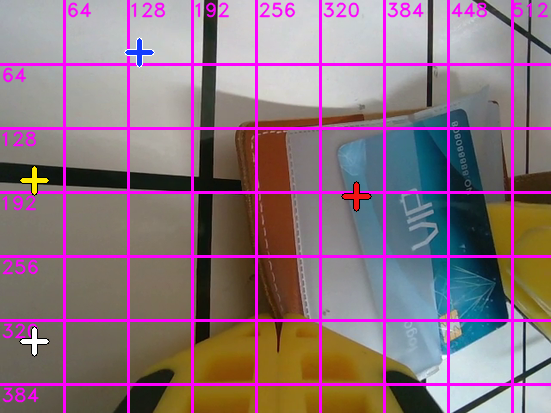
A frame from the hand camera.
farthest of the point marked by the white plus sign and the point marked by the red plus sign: The point marked by the red plus sign.
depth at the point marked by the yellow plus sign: 69 mm.
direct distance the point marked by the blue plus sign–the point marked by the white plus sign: 67 mm.
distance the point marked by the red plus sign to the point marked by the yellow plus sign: 79 mm.
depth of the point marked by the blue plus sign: 80 mm.
